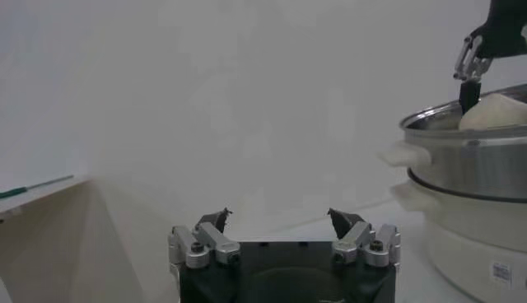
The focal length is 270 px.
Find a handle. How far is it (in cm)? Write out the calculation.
Position in the image: (405, 155)
Edges: (379, 153), (431, 155)
Size in pixels = sqrt((431 - 379)**2 + (155 - 153)**2) = 52 px
Actual size ~ 6.7 cm
Depth = focal length * actual size / size in pixels = 270 * 6.7 / 52 = 34.8 cm
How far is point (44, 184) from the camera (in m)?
0.648
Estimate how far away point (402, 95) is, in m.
0.638
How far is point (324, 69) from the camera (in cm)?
62.8
